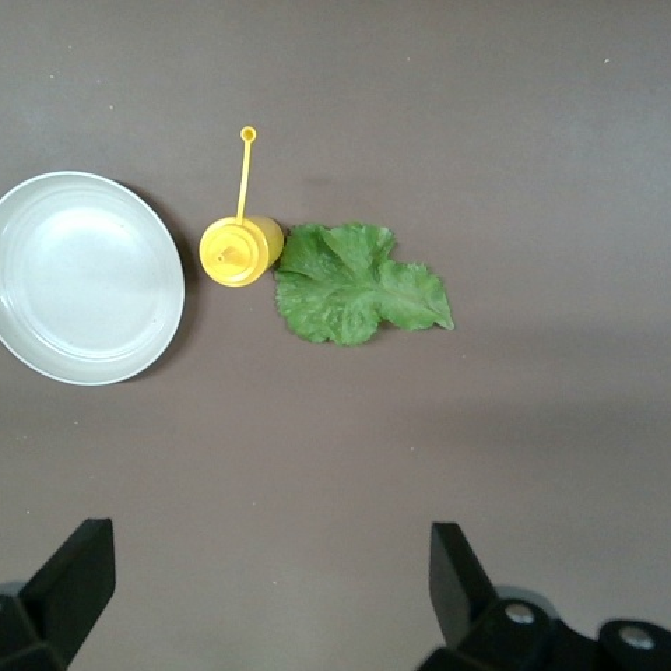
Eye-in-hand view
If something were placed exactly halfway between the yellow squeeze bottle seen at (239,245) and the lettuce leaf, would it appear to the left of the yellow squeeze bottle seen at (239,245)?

No.

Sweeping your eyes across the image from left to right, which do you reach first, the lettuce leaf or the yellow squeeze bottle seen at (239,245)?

The yellow squeeze bottle.

